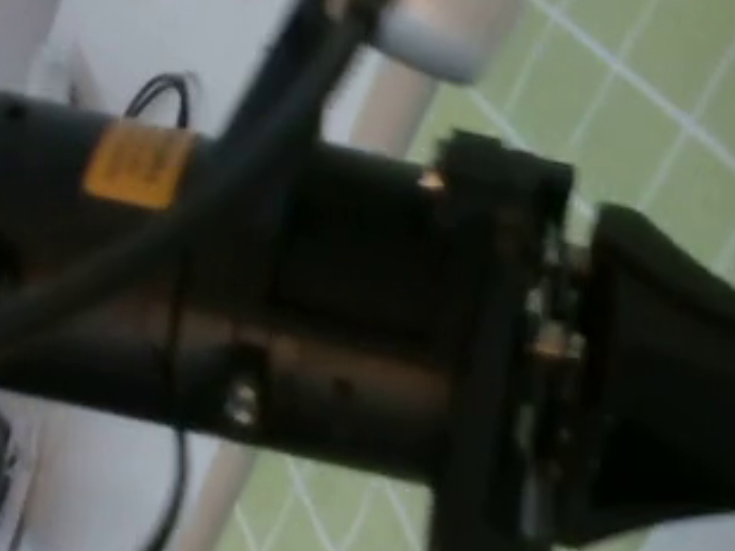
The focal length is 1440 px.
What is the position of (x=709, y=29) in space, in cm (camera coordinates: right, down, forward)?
(9.4, -6.8, 40.2)

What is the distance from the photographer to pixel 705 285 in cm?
26.4

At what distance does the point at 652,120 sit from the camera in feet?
1.350

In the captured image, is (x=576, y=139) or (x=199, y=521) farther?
(x=199, y=521)

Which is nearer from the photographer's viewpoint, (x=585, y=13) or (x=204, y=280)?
(x=204, y=280)

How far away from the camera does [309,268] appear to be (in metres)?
0.248

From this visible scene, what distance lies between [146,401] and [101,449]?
1.638 ft

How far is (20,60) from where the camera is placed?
115.5 cm

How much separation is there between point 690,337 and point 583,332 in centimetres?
1.9

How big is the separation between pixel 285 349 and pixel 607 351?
57mm

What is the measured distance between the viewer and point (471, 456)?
0.227m

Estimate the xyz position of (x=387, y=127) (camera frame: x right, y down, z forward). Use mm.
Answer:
(8, -56, 556)

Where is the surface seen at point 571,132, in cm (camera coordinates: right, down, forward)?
(6.3, -4.4, 44.6)

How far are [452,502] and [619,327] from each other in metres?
0.053

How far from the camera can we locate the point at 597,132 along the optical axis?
43.5 centimetres

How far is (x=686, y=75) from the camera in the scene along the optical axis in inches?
15.93

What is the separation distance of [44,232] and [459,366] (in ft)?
0.245

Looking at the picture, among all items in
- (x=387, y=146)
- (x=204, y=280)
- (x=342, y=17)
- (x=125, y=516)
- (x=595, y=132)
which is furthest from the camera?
(x=125, y=516)

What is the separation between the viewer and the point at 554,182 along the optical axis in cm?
25.8

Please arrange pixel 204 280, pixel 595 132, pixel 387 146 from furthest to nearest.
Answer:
pixel 387 146 → pixel 595 132 → pixel 204 280

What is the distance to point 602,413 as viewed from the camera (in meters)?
0.256

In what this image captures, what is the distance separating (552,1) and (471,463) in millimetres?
282

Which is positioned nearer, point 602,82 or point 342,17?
point 342,17
